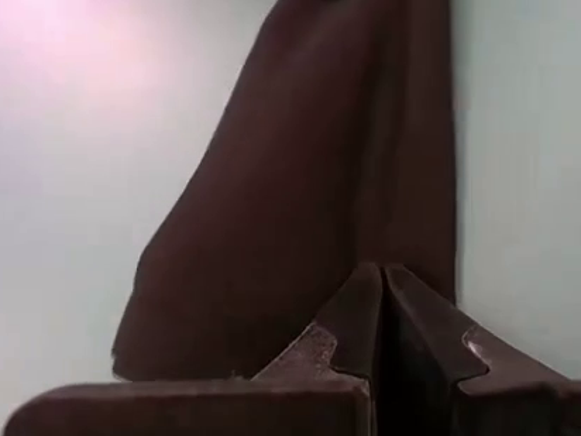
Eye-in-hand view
**Question:** Find the distance between the point at <274, 122> and the camera. No need to be exact.
**Answer:** Roughly 14 centimeters.

**Question:** dist the point at <523, 376> to the point at <296, 309>? No need to be exact.
**Answer:** Somewhere around 8 centimeters.

**Question:** Which one is more distant from the lens: the point at <296, 309> or the point at <523, 376>?
**Answer:** Probably the point at <296, 309>.

**Question:** Looking at this photo, what's the depth of the point at <219, 343>? No need to be exact.
**Answer:** Around 14 centimeters.

**Question:** Compared with the point at <302, 9>, is the point at <401, 151> farther from the camera? (yes/no)
**Answer:** no

**Question:** Compute the depth of the point at <310, 68> in camera coordinates. No need to be exact.
**Answer:** It's roughly 14 centimeters from the lens.

